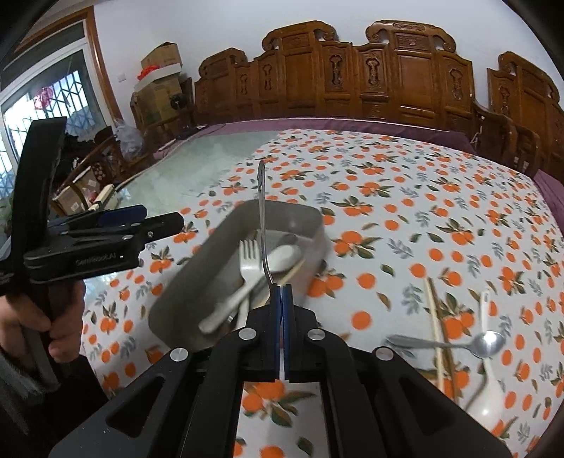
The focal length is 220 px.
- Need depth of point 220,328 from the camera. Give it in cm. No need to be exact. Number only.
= 21
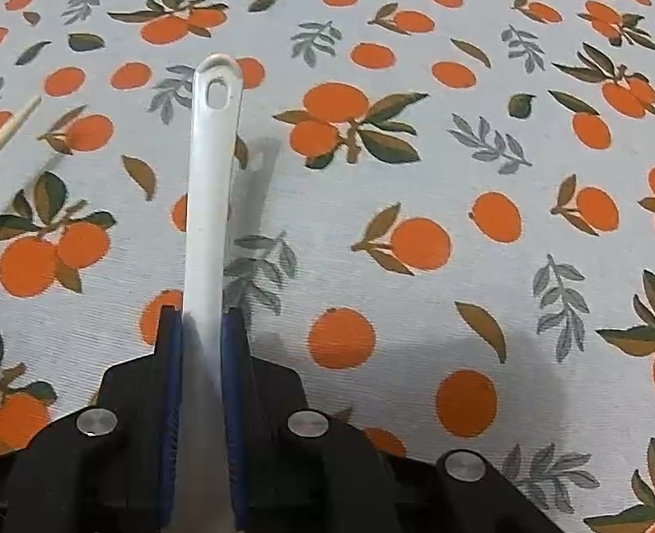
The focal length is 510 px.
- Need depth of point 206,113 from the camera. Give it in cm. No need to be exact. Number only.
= 14
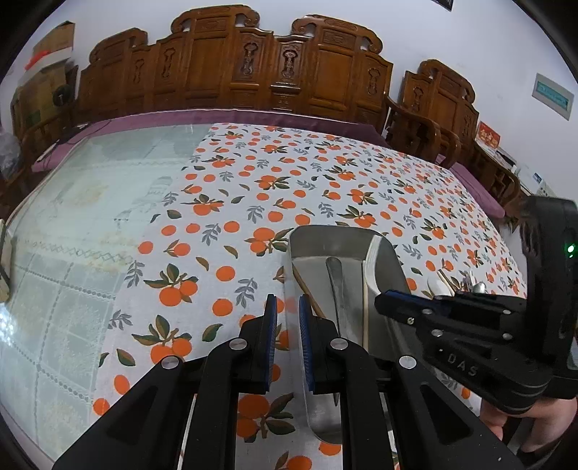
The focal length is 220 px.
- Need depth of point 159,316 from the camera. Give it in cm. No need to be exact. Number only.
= 19
